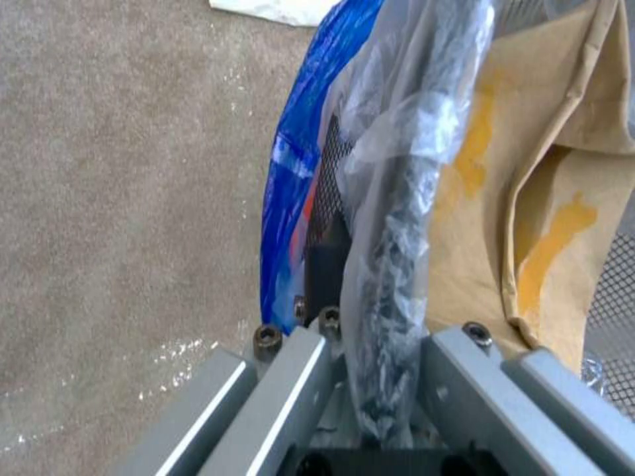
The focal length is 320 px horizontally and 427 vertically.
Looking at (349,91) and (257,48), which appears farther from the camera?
(257,48)

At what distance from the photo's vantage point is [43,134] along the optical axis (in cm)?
36.8

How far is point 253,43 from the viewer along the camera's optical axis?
487 millimetres

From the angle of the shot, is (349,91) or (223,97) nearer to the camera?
(349,91)

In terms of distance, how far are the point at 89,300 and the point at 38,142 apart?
0.482 ft

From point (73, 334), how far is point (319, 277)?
360 mm

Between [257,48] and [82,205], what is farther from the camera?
[257,48]

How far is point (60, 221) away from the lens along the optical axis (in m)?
0.37

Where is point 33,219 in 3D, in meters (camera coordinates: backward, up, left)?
(-0.356, 0.016, 0.315)

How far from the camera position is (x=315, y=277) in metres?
0.14

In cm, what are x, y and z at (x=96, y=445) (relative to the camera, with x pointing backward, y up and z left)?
(-36.0, -17.6, 24.7)

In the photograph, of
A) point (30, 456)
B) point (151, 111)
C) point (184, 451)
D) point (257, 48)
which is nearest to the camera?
point (184, 451)

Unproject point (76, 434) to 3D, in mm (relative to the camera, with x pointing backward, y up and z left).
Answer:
(-353, -163, 265)

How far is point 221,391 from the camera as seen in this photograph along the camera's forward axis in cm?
8.0

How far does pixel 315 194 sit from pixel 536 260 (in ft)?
0.47

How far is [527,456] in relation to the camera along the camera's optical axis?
6.3cm

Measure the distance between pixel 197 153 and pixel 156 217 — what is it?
0.276ft

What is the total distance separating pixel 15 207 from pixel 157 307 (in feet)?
0.55

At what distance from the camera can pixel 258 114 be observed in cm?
47.9

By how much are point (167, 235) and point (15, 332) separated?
0.17 metres

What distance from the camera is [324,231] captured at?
0.15m

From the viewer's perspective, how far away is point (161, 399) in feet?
1.28

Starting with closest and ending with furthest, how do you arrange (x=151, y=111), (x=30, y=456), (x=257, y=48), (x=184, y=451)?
(x=184, y=451)
(x=30, y=456)
(x=151, y=111)
(x=257, y=48)
